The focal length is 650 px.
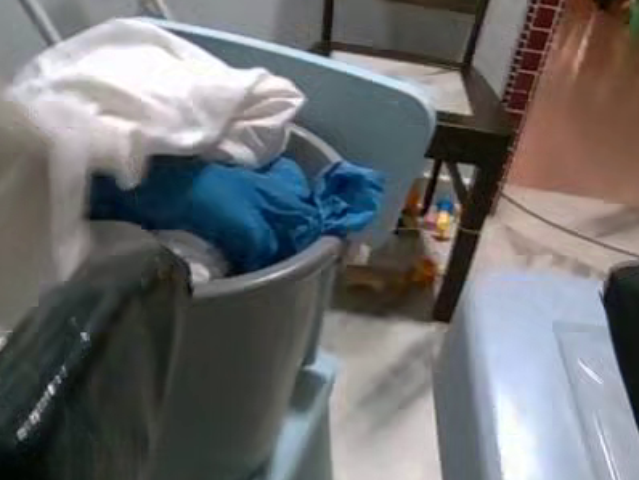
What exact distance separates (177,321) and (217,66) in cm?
41.1

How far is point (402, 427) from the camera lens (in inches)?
42.16

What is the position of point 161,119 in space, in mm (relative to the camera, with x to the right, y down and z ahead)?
(-103, -78, 430)

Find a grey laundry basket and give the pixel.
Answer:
[243,352]

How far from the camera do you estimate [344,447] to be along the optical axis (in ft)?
3.374

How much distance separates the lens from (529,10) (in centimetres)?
139.1

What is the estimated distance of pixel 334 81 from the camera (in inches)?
25.04

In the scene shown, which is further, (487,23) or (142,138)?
(487,23)

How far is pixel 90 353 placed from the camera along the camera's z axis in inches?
2.72

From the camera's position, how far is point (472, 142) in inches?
42.13

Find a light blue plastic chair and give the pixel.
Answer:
(362, 111)

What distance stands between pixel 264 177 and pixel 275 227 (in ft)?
0.132

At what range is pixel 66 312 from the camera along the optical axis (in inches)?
2.88

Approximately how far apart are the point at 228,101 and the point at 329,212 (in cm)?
10.9

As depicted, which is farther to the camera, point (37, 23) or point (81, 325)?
point (37, 23)

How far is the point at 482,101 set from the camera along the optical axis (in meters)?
1.189

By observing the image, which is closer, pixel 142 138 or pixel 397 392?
pixel 142 138

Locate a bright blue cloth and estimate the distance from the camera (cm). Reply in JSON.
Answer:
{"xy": [243, 206], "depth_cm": 45.1}

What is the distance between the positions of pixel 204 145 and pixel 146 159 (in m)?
0.041

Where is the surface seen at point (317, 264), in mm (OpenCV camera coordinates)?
(-2, 18, 463)
